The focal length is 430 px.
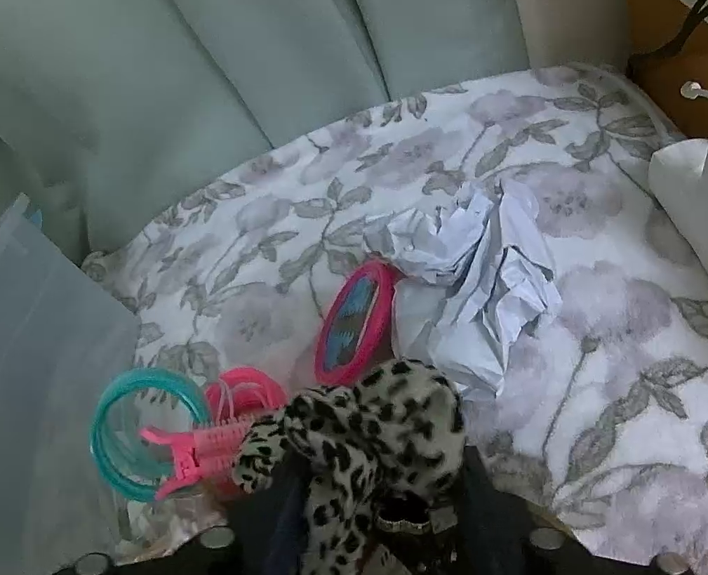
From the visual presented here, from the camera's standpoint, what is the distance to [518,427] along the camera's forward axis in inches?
6.66

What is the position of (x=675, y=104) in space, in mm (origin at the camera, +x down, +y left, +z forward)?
(-125, -199, 200)

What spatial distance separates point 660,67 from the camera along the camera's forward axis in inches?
7.96

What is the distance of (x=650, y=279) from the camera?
177mm

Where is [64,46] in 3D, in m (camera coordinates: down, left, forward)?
(-0.208, 0.238, 0.255)

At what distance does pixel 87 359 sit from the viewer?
0.936 feet

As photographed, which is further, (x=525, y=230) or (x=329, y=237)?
(x=329, y=237)

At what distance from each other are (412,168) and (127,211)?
1.049ft

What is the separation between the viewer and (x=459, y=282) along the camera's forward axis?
0.17m

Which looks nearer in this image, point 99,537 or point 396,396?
point 396,396

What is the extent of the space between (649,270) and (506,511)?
16.5cm

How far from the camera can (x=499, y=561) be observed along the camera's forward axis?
0.06 metres

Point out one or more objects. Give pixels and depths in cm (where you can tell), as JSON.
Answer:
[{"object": "leopard-print scrunchie", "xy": [362, 445]}, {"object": "green curtain", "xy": [123, 24], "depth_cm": 27.1}, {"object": "clear plastic bin", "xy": [18, 340]}, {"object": "flowered tabletop", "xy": [615, 410], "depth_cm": 15.3}]

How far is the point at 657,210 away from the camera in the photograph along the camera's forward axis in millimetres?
195

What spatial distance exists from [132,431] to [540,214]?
31.7 cm

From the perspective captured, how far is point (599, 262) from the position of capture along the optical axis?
0.641 feet

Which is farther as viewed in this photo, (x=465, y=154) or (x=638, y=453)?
(x=465, y=154)

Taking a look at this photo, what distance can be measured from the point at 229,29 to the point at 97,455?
0.946 feet
